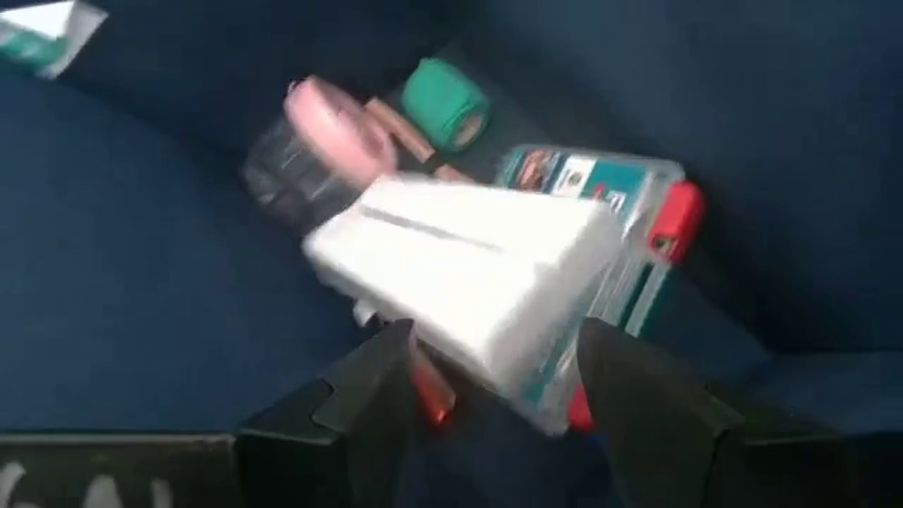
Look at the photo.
What's the left-right, up-down, front-back correction to get the jaws on the teal bandage roll at pixel 443,100? Reply in plain English.

Relative to the jaws and in their own frame, the teal bandage roll at pixel 443,100 is 1.7 cm left, 4.6 cm up and 21.0 cm forward.

